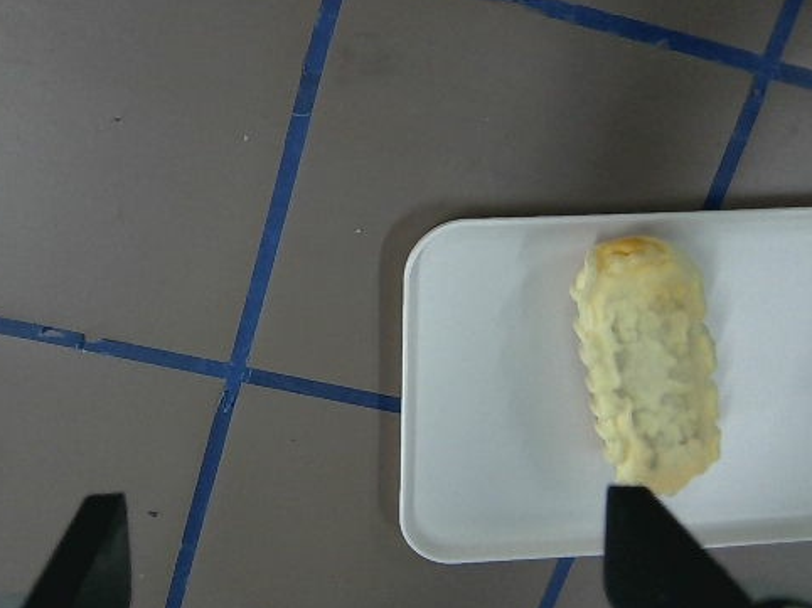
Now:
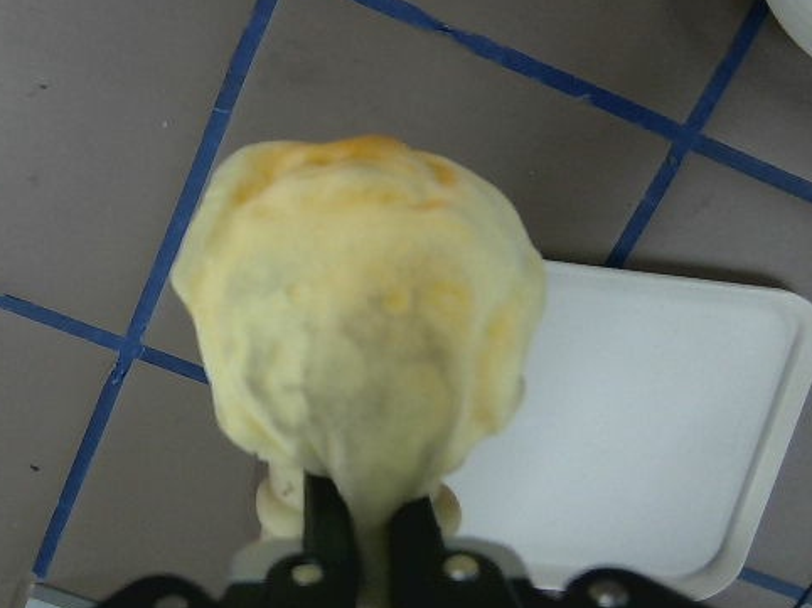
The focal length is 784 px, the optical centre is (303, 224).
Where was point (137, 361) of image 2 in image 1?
[245, 385]
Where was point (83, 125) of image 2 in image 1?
[162, 152]
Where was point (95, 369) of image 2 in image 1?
[203, 401]
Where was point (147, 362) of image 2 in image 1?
[255, 385]
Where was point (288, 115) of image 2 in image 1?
[368, 108]
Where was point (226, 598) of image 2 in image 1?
on the gripper
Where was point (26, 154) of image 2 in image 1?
[107, 190]
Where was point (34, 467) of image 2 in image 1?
[152, 513]
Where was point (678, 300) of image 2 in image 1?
[781, 233]
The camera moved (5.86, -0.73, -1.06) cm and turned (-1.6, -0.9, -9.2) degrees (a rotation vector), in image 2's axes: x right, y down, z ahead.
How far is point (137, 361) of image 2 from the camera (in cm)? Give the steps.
Match in image 1: (245, 385)
Lens distortion: small
With the camera's turn undone = (245, 385) rotated by (1.6, 0.9, 9.2) degrees = (235, 352)
Parallax in x = 235 - 137 = 98 px
Pixels from centre = 235 - 303 = -68 px
Depth = (focal length * move right - pixels from centre * move ahead) / parallax = (784 * 5.86 - (-68) * (-1.06)) / 98 = (4594.24 - 72.08) / 98 = 4522.16 / 98 = 46.1 cm
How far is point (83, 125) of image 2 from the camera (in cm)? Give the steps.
Match in image 1: (162, 152)
Lens distortion: small
With the camera's turn undone = (162, 152) rotated by (1.6, 0.9, 9.2) degrees = (189, 109)
Parallax in x = 189 - 83 = 106 px
Pixels from centre = 189 - 303 = -114 px
Depth = (focal length * move right - pixels from centre * move ahead) / parallax = (784 * 5.86 - (-114) * (-1.06)) / 106 = (4594.24 - 120.84) / 106 = 4473.4 / 106 = 42.2 cm
